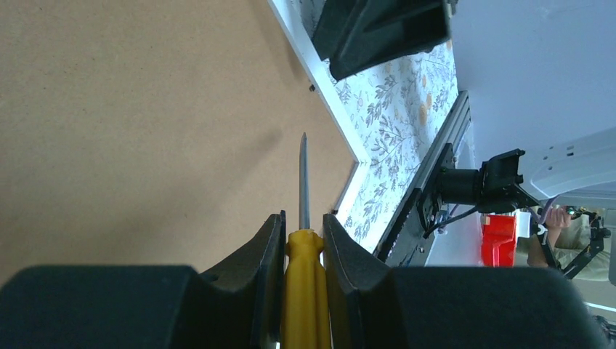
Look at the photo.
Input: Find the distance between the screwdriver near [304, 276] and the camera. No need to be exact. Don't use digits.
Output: eleven centimetres
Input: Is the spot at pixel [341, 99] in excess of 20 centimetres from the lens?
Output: yes
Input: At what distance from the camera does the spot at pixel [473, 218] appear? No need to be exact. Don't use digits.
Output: eighty-five centimetres
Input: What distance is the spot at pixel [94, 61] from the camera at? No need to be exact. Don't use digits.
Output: fifteen centimetres
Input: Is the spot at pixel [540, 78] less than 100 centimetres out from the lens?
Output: yes
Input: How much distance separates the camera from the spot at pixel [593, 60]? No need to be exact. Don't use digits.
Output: sixty centimetres
